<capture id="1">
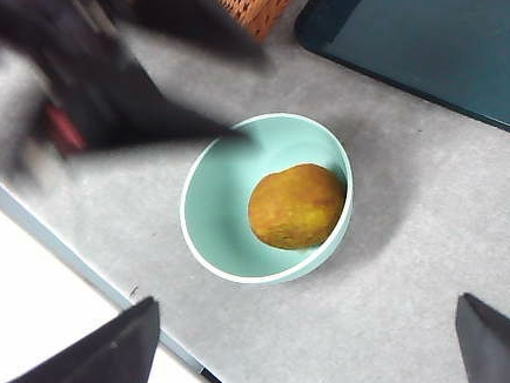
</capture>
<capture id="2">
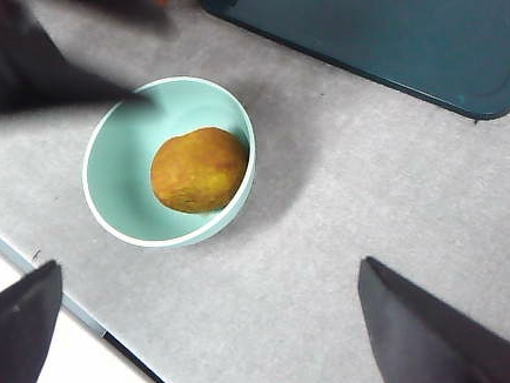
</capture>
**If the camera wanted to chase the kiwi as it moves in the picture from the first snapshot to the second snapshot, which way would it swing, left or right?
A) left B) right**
A)

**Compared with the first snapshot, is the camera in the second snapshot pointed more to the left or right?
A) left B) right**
B)

